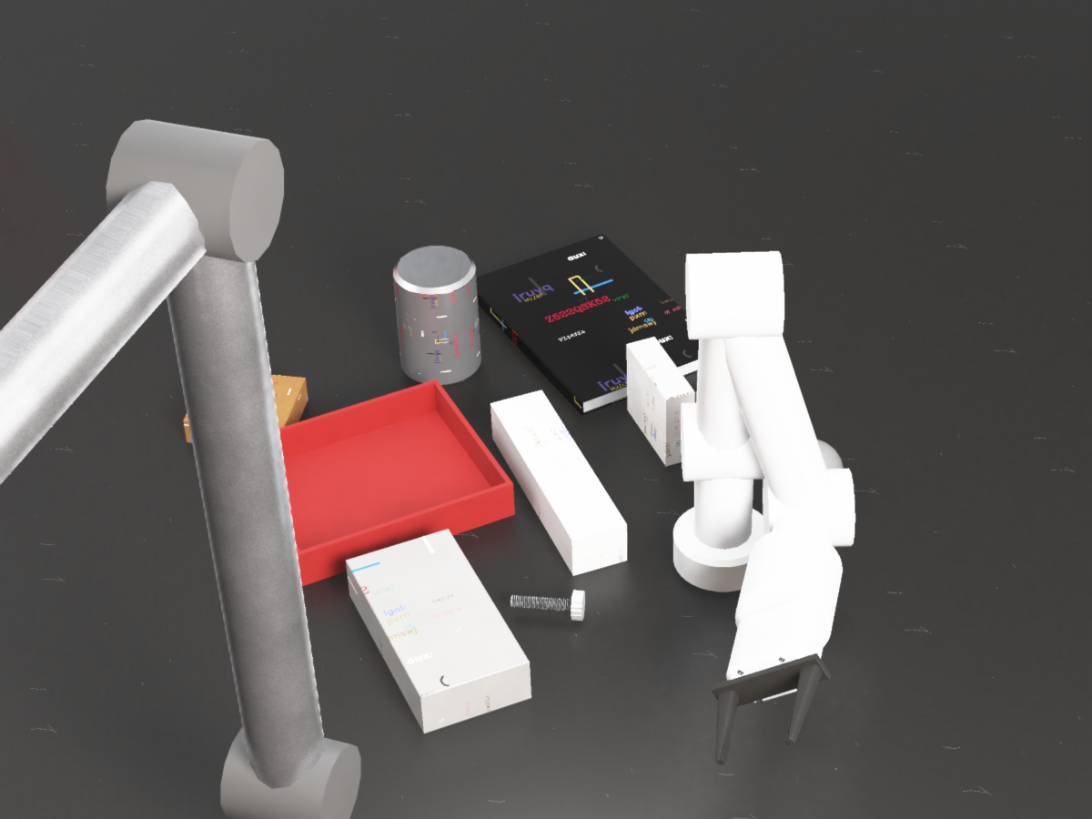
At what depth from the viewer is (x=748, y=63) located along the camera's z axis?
2.516 m

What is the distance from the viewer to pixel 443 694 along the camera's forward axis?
1724 millimetres

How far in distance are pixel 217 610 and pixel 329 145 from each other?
27.98 inches

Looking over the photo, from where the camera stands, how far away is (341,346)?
2.132m

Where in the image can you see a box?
[657, 397]

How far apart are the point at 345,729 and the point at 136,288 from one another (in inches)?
25.14

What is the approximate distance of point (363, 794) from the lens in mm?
1694

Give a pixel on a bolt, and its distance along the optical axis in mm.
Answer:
(554, 603), 1828 mm

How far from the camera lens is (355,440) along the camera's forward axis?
2.016m

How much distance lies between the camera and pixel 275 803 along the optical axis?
1.526 meters

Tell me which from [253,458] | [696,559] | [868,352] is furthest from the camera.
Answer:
[868,352]

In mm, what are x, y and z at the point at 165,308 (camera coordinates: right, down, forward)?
(-365, -97, 2189)

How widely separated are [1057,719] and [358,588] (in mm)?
552

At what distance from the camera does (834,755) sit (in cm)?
171.0

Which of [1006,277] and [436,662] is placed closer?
[436,662]

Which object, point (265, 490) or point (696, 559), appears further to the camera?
point (696, 559)

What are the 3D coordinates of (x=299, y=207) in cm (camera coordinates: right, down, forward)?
(-25.0, -20.5, 231.8)

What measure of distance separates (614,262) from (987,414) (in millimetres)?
398

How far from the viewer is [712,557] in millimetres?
1834
